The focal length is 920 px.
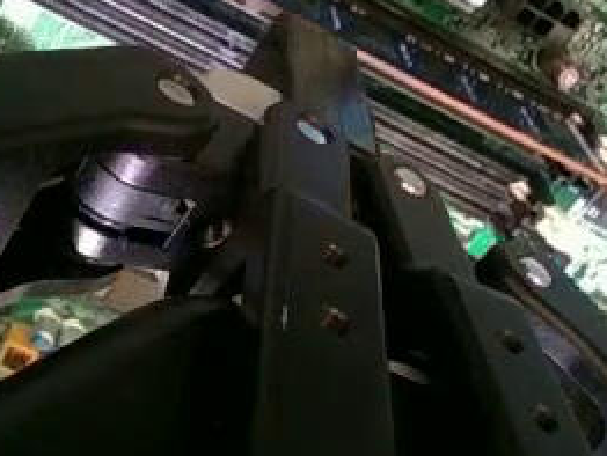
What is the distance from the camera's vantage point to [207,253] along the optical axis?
0.110m

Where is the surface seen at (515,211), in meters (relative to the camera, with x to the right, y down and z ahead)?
(0.050, -0.004, 0.219)

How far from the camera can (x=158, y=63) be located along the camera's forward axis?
11.6 cm

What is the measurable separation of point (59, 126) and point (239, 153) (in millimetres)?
29

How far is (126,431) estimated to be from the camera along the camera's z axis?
72 mm

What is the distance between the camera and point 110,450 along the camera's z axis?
0.070 m

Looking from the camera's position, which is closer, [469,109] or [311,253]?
[311,253]

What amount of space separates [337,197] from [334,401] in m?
0.039

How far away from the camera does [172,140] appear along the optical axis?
0.105 metres

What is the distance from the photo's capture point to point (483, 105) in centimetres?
18.0

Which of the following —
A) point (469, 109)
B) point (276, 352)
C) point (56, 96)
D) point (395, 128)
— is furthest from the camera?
point (395, 128)

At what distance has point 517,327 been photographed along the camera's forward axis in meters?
0.097

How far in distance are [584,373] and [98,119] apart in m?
0.063

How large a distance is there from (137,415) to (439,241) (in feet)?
0.171

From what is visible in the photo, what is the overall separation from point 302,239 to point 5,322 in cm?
17.4

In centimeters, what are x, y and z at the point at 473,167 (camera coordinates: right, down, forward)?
(3.9, -1.4, 21.5)

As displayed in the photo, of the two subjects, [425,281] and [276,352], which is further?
[425,281]

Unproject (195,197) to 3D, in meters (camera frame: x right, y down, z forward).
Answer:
(-0.013, -0.004, 0.110)

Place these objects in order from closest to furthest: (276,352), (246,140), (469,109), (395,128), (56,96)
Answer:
(276,352) < (56,96) < (246,140) < (469,109) < (395,128)

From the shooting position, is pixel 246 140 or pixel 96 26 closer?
pixel 246 140

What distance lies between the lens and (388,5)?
0.634 ft

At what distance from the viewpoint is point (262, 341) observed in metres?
0.077
